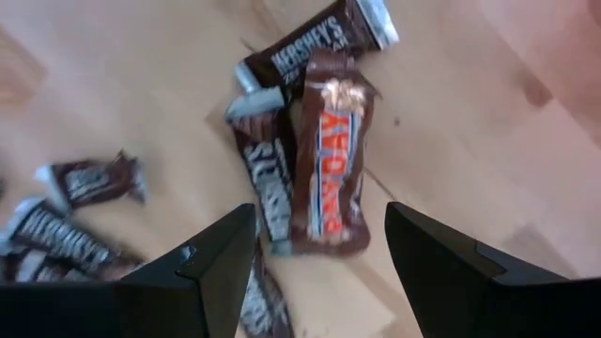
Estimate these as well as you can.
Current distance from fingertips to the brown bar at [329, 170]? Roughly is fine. Around 0.03 metres
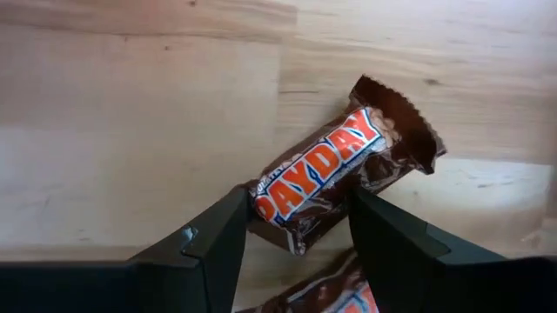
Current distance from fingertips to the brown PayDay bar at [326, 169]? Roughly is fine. Around 0.02 metres
